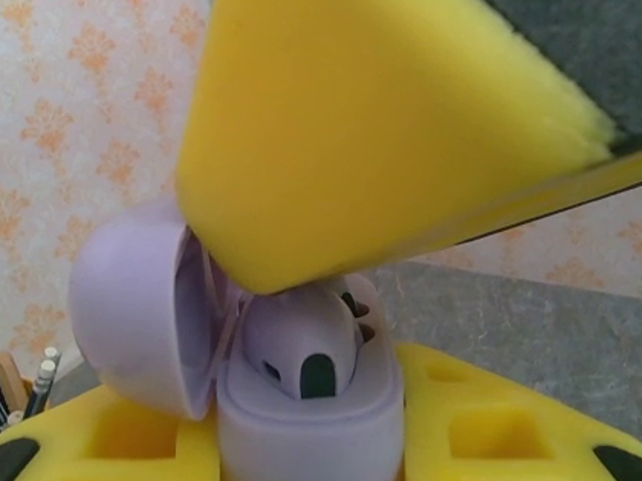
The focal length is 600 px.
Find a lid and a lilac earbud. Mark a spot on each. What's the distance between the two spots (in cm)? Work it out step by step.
Lid: pixel (152, 301), depth ≈ 5.7 cm
Lilac earbud: pixel (298, 332), depth ≈ 6.1 cm
Offset in the image plane ≈ 1.4 cm
Depth offset = 6.1 - 5.7 = 0.4 cm
Total distance = sqrt(offset in the image plane^2 + depth offset^2) = sqrt(1.4^2 + 0.4^2) = 1.5 cm
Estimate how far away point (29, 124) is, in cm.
56.9
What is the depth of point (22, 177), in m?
0.566
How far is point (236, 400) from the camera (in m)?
0.059
